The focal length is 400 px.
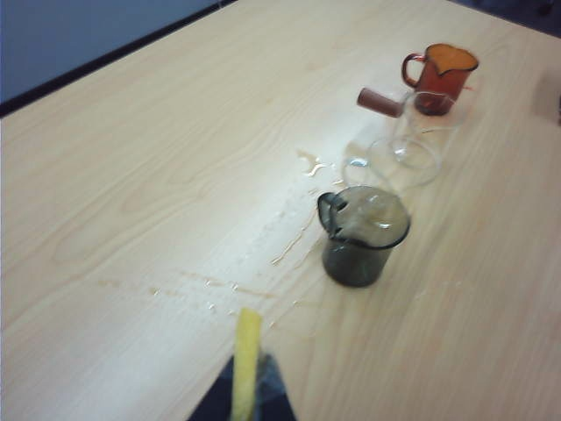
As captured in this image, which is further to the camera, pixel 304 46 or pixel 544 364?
pixel 304 46

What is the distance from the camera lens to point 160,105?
0.450 metres

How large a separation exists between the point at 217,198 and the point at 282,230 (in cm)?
6.9

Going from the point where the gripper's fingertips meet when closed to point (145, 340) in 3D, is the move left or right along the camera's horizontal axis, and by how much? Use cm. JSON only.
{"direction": "left", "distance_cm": 9.1}

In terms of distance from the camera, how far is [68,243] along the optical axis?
328 millimetres

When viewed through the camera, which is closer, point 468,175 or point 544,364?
point 544,364

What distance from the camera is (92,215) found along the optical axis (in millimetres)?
347

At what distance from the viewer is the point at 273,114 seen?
45.6 centimetres

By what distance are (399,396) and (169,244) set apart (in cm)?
21.0

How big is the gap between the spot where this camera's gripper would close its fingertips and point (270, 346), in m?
0.199

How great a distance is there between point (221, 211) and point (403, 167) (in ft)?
0.642

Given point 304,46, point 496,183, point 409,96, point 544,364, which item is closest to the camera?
point 544,364

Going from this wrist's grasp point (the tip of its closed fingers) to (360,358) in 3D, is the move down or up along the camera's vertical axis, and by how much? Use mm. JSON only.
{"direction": "down", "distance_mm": 67}

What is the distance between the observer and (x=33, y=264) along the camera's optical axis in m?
0.313

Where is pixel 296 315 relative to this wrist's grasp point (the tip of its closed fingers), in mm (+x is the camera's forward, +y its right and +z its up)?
(207, 16, -41)

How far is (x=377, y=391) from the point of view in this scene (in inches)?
10.69

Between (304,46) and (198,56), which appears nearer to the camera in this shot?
(198,56)

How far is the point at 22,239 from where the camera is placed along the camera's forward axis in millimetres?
326

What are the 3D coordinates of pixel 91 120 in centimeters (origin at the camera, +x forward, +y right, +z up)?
(42.5, -20.9, 9.7)

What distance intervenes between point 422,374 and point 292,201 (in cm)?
18.0

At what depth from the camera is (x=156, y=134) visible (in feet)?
1.372

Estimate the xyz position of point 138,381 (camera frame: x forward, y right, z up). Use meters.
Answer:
(0.264, -0.099, -0.113)

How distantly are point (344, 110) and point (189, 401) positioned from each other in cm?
34.9

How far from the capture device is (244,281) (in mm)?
317

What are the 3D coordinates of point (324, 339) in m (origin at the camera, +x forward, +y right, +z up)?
(0.291, 0.027, -0.094)

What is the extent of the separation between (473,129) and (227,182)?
0.295 meters

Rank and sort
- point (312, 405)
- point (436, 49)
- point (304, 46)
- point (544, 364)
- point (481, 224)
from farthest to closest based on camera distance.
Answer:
point (304, 46) > point (436, 49) > point (481, 224) > point (544, 364) > point (312, 405)
